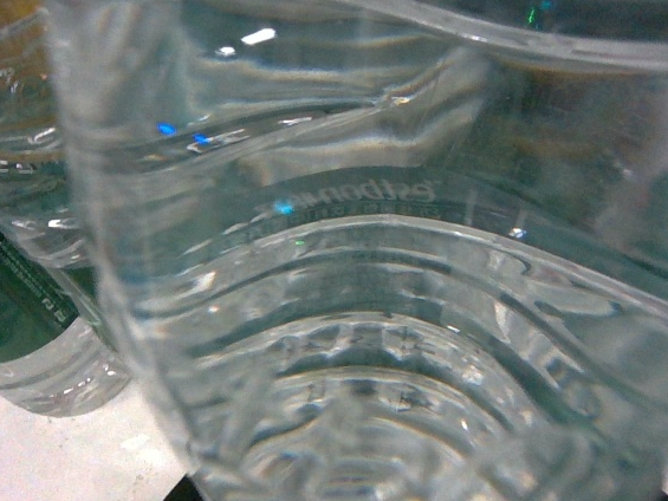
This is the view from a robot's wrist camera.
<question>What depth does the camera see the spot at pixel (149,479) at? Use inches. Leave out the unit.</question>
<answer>7.9</answer>
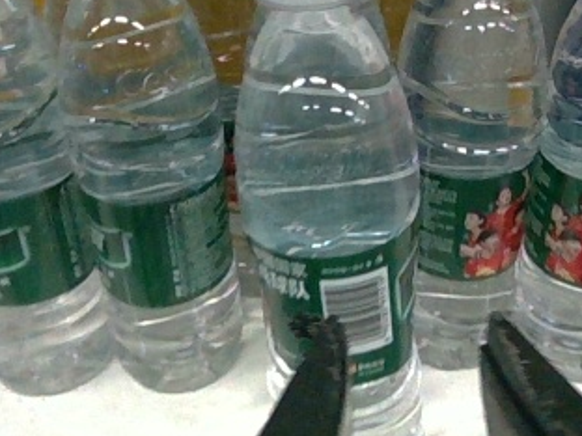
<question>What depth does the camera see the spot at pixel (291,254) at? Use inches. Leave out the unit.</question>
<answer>9.0</answer>
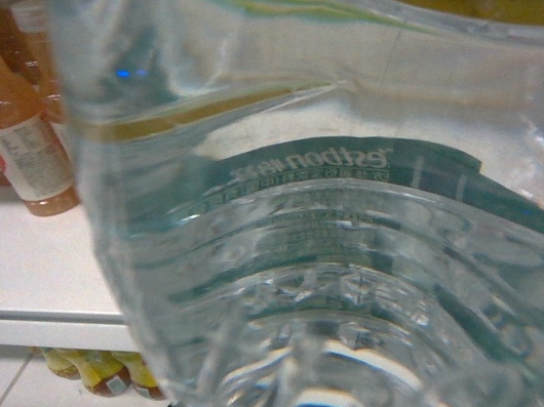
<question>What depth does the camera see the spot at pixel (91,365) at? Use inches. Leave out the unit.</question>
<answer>21.1</answer>
